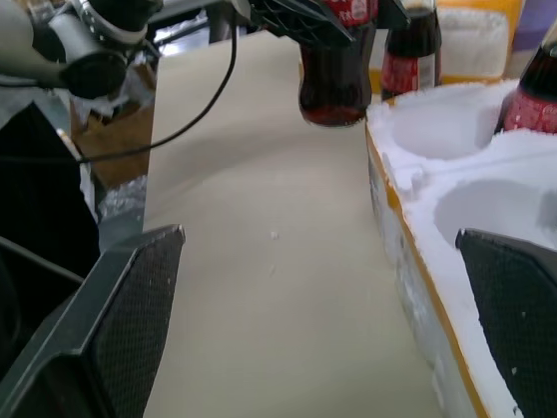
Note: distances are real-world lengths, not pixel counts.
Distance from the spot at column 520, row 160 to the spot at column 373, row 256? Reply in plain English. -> Roughly 13.1 centimeters.
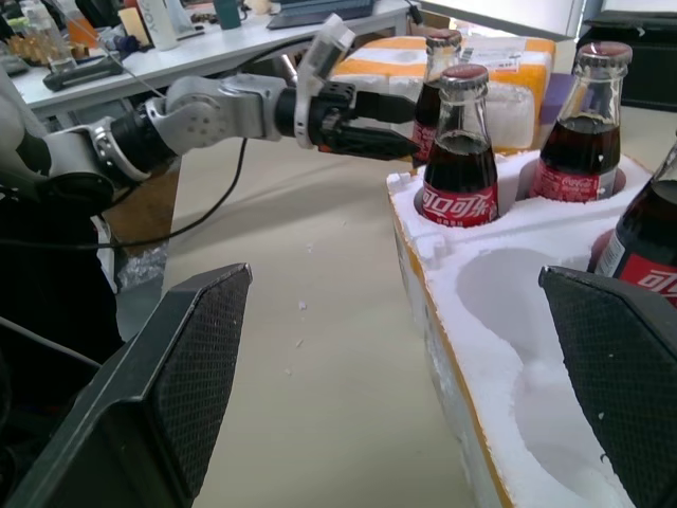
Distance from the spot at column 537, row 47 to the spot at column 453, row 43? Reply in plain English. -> Roughly 22.7 centimeters.
